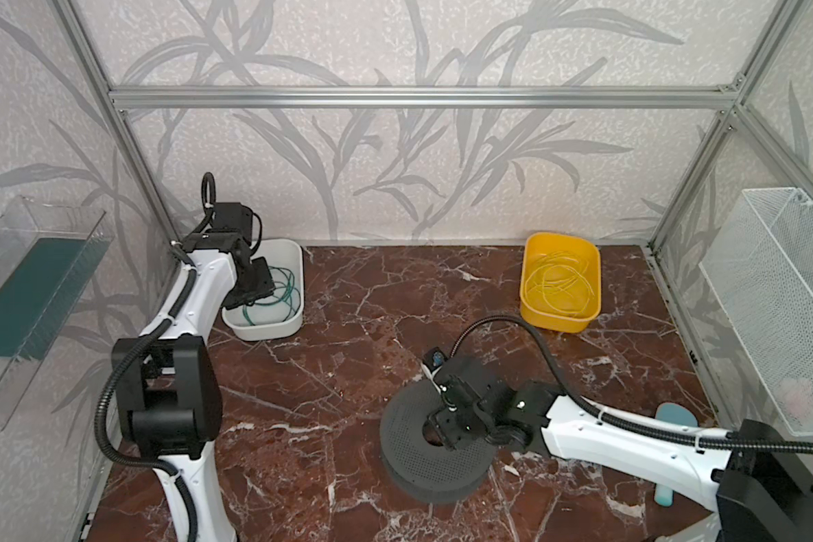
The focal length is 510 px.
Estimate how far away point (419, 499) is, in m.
0.851
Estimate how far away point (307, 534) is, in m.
0.818
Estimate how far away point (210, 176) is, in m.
0.836
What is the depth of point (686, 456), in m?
0.471
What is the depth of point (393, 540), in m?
0.816
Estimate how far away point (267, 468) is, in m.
0.891
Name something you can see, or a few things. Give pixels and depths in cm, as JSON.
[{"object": "yellow cable coil", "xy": [563, 282], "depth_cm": 113.5}, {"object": "yellow plastic bin", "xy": [560, 286], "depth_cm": 113.4}]
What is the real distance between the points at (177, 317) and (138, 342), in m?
0.050
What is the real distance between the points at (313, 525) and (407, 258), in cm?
62.2
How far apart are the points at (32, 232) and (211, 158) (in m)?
0.393
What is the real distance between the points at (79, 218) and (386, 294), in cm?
61.1
